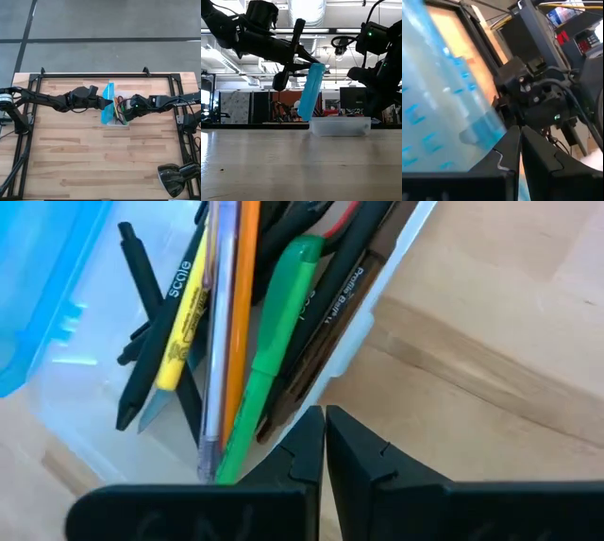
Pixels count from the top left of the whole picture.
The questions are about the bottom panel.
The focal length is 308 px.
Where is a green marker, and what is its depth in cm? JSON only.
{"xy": [274, 343], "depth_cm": 11.3}
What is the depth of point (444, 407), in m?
0.127
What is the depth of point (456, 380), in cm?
12.6
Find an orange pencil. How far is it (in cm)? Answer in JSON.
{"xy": [244, 286], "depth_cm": 10.9}
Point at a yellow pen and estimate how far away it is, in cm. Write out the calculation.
Location: (184, 315)
Opposite edges: (178, 307), (203, 314)
Size in pixels = sqrt((203 - 178)^2 + (314 - 307)^2) = 26 px
True size ≈ 1.0 cm
Depth = focal length * true size / size in pixels = 308 * 1.0 / 26 = 11.8 cm
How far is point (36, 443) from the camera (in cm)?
20.4
